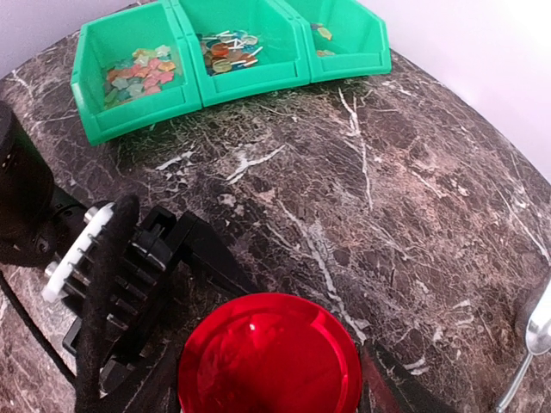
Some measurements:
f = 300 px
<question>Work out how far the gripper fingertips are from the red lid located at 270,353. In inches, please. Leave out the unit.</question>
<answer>0.3</answer>
